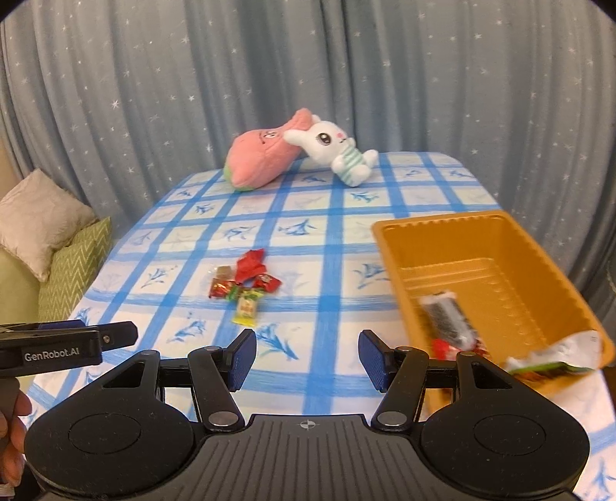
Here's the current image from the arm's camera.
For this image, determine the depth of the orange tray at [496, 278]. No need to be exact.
approximately 33 centimeters
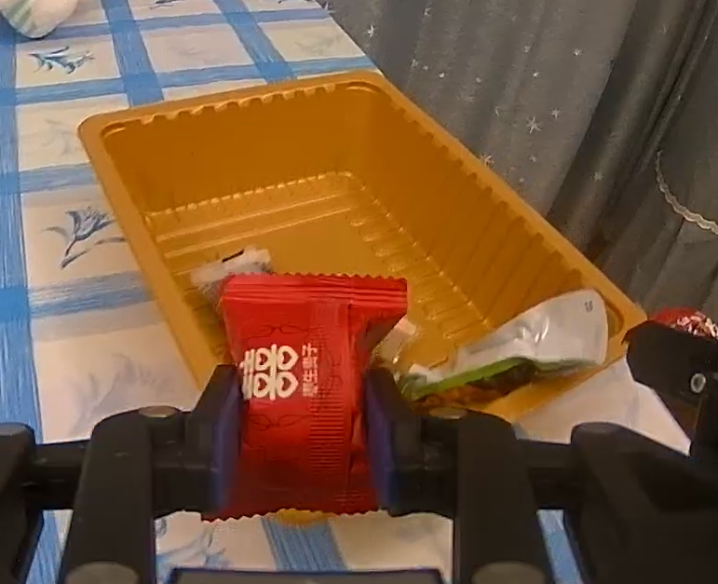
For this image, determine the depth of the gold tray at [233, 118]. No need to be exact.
approximately 41 centimeters
